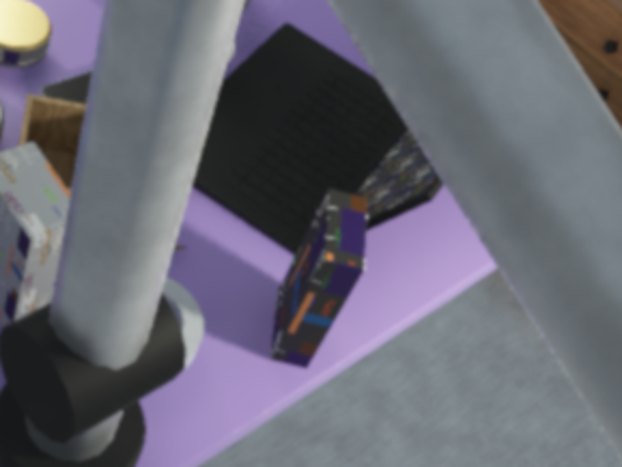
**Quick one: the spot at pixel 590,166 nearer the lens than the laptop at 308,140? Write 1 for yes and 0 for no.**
1

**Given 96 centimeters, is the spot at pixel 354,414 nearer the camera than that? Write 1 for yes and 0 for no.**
0

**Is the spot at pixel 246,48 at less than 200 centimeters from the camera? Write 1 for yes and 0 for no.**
1

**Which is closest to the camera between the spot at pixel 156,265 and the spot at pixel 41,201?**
spot at pixel 156,265

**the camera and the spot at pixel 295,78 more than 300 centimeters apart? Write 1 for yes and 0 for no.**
0

